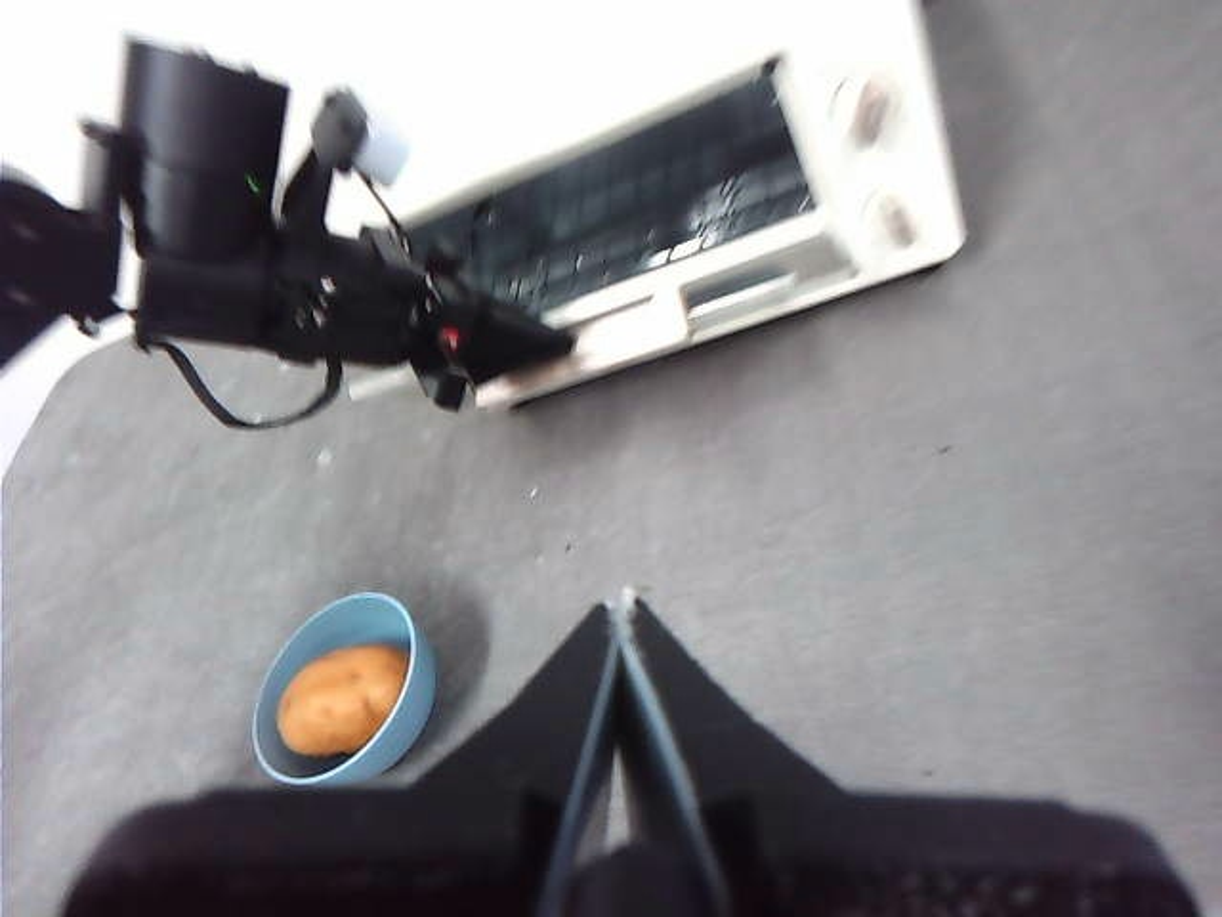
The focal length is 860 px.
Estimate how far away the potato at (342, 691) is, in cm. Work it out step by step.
Physical size ≈ 6.1 cm
Edges: (342, 648), (342, 751)
Apparent size = 751 − 648 = 103 px
Distance = focal length × physical size / apparent size = 860 × 6.1 / 103 = 50.9 cm
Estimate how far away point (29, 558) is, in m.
0.86
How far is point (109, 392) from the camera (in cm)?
100.5
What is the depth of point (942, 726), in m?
0.41
